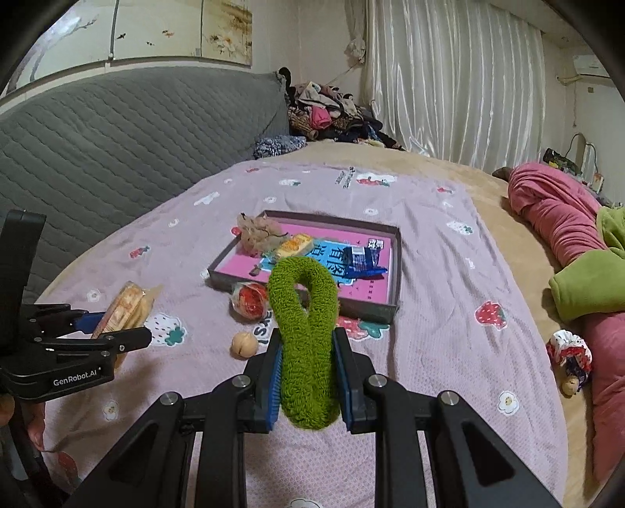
* **the surface at (415,83) depth estimate:** 167 cm
* **the surface at (494,269) depth estimate:** 40 cm
* **the surface at (293,301) depth estimate:** 12 cm
* **the surface at (284,353) depth estimate:** 10 cm
* **the surface at (268,315) depth estimate:** 34 cm
* **the surface at (178,185) depth estimate:** 80 cm
